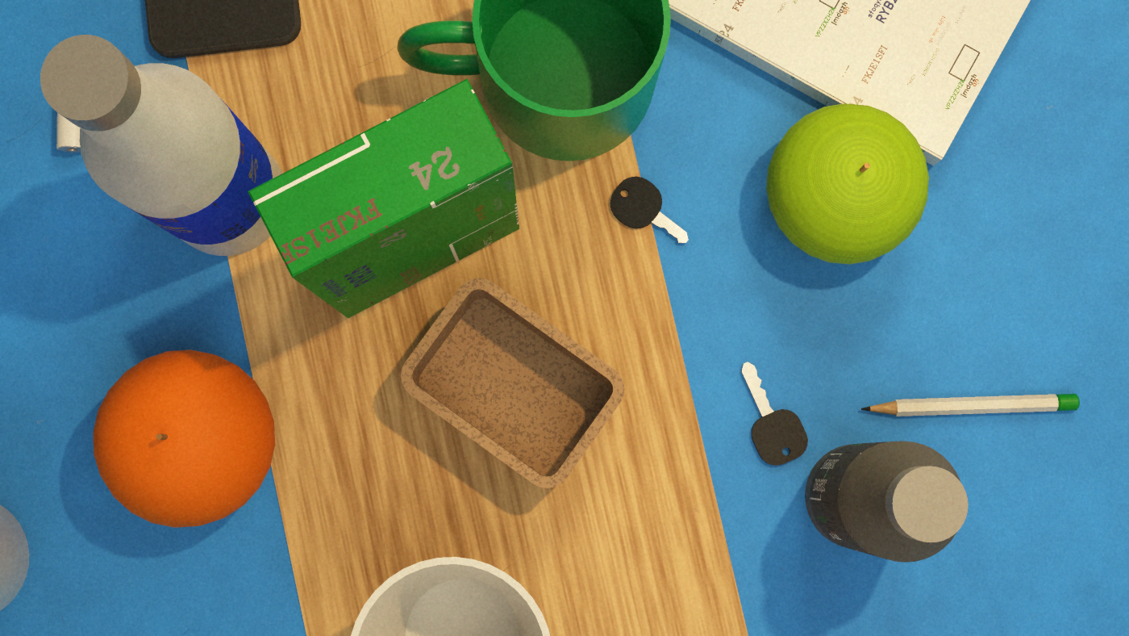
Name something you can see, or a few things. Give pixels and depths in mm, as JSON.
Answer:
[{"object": "bottle", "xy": [161, 144], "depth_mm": 573}]

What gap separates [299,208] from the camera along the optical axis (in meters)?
0.579

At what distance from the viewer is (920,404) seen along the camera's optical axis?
2.413 ft

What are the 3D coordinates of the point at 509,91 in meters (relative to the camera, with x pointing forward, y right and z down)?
(0.657, -0.024, -0.098)

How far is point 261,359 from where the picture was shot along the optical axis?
740 mm

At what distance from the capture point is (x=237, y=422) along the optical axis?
673 millimetres

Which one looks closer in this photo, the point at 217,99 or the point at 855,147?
the point at 217,99

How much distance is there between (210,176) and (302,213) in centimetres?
5.2

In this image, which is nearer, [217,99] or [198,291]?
[217,99]

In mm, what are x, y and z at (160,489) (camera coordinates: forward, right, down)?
(665, -177, 75)

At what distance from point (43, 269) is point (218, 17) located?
15.1 centimetres

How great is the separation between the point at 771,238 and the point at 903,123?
0.085 m

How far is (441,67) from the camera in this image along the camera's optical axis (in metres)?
0.725

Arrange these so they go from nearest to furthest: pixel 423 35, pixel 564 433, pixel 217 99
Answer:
pixel 217 99
pixel 423 35
pixel 564 433

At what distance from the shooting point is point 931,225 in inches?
29.60

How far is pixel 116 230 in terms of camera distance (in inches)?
29.39

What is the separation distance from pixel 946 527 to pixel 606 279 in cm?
22.2

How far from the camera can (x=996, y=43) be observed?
2.437 ft
